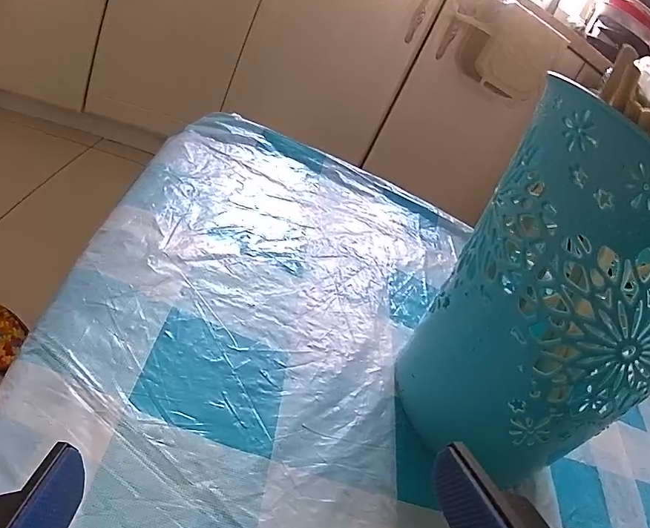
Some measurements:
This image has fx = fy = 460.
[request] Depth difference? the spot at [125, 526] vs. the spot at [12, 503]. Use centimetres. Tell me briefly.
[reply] Roughly 4.3 cm.
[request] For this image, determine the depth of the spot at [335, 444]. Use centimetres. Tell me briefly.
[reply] It's 17.3 cm away.
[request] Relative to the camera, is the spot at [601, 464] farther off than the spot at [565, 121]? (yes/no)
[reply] Yes.
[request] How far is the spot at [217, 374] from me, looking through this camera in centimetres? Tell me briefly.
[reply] About 17.3 cm from the camera.
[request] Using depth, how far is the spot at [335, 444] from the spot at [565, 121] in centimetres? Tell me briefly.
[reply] Around 15.0 cm, point to point.
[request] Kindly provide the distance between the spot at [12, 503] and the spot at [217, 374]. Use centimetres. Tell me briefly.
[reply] Looks like 10.8 cm.
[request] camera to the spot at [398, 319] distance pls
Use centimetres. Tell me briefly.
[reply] I'd say 26.0 cm.
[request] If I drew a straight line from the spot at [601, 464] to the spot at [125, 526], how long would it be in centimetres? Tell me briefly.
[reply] Roughly 29.1 cm in a straight line.
